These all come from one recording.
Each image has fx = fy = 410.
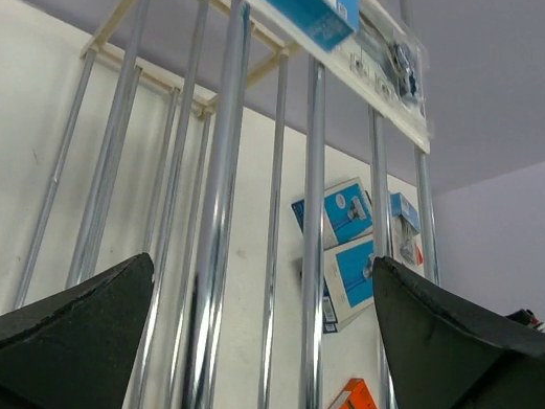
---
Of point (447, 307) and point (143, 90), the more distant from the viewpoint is point (143, 90).
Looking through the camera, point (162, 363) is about 48.8 cm away.
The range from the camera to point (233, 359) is 55.6 cm.
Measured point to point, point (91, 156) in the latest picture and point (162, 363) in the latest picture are 26.5 cm apart.
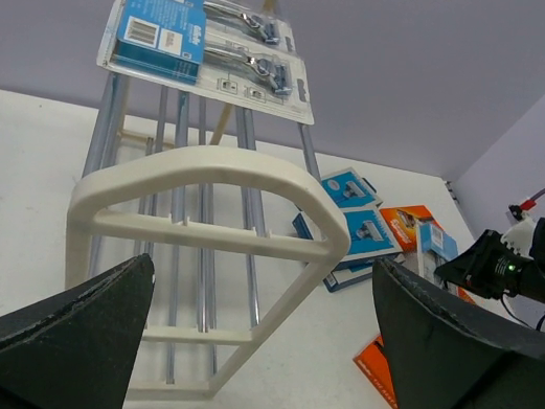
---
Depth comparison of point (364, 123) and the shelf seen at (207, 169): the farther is point (364, 123).
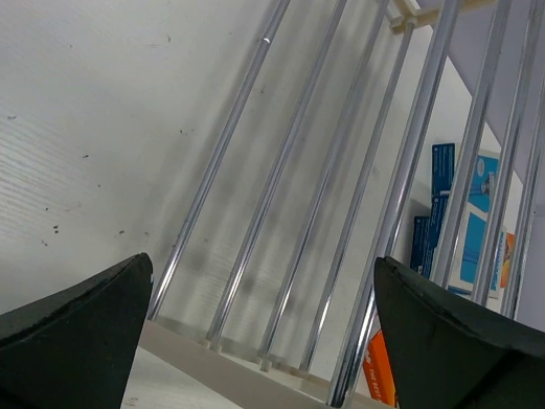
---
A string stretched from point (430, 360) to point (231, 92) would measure 30.0 cm.
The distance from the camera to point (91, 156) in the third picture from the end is 50.4 cm.
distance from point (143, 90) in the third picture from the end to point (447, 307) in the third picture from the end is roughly 56.6 cm
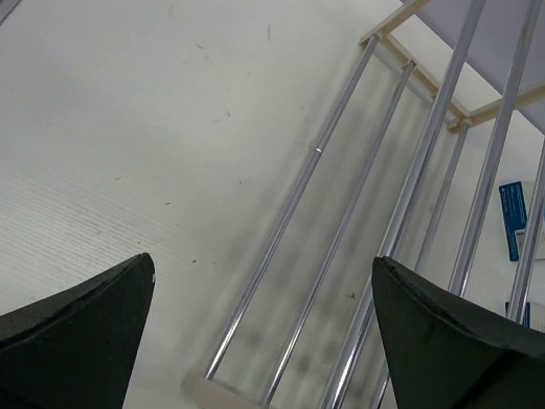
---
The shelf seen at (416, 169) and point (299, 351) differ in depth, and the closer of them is the shelf seen at (416, 169).
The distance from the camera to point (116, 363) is 11.5 cm.
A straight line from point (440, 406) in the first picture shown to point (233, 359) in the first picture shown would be 50.7 cm long.
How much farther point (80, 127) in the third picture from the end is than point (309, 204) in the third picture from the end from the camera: 51.0 cm.
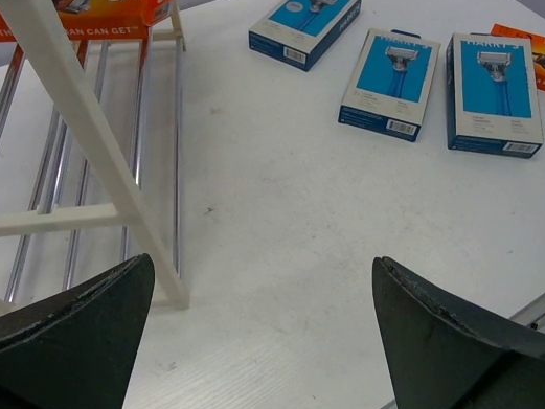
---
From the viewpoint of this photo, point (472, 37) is 61.0 cm away.
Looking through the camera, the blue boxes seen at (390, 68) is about 60.6 cm away.
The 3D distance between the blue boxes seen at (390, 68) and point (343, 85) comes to 7.3 cm.
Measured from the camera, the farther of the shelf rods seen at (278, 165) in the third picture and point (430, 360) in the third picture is the shelf rods seen at (278, 165) in the third picture.
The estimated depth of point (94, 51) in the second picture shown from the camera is 71.8 cm.
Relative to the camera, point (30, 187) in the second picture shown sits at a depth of 64.2 cm.
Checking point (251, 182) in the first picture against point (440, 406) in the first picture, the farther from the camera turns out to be point (251, 182) in the first picture.
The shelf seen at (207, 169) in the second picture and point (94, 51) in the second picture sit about 62.0 cm from each other.
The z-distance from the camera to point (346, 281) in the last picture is 45.7 cm.
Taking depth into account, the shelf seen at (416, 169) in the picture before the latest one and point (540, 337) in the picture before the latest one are 22.4 cm apart.
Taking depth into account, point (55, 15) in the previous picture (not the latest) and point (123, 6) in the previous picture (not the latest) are 6.0 cm apart.
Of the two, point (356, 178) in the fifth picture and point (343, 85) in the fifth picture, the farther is point (343, 85) in the fifth picture.
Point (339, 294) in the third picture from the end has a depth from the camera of 45.5 cm.
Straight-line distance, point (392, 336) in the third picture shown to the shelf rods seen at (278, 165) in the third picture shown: 27.9 cm.
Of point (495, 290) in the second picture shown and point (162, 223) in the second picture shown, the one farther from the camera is point (495, 290) in the second picture shown.
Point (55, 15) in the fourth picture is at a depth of 35.4 cm.
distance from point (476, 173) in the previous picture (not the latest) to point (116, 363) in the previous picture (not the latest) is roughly 57.5 cm
